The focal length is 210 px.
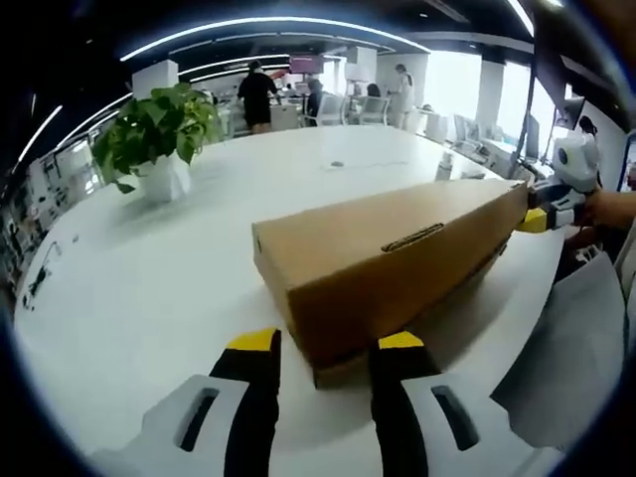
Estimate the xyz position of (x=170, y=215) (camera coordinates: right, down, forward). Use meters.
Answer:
(-0.356, -0.050, 0.383)

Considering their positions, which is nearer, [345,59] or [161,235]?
[161,235]

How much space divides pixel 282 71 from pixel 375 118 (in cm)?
394.4

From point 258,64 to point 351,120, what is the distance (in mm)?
1652

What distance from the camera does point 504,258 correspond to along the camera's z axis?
28.9cm

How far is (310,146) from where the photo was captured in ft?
2.359

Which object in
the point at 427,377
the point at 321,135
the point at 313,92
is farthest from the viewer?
the point at 313,92

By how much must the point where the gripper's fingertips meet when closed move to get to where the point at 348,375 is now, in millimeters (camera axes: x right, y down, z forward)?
(24, 84, 48)

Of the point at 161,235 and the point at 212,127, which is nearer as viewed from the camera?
the point at 161,235

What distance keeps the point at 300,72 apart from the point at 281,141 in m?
2.678

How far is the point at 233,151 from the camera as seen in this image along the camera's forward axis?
2.376ft

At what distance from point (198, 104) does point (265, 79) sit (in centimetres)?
234.7

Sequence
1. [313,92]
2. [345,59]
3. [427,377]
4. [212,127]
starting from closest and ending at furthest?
1. [427,377]
2. [212,127]
3. [313,92]
4. [345,59]

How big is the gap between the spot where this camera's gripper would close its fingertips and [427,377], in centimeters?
7.5

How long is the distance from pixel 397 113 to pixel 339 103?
125.4 centimetres

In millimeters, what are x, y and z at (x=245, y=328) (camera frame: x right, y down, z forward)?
(-90, 103, 208)

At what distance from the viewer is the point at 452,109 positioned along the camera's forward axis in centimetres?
361.7

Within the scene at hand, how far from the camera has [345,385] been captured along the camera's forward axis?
0.538 ft

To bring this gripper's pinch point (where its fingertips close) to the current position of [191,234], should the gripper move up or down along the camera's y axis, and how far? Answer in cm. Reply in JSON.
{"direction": "up", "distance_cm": 5.6}

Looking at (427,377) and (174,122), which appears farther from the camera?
(174,122)

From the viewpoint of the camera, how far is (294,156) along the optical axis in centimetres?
63.4

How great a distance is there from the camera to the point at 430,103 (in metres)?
3.970

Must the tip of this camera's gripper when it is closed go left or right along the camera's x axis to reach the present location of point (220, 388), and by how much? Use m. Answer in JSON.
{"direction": "left", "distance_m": 0.034}

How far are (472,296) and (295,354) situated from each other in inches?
9.61

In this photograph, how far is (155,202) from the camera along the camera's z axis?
0.420 metres

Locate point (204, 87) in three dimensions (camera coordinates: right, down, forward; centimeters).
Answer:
(-353.3, -432.1, 417.3)

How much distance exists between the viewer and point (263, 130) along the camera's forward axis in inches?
96.86
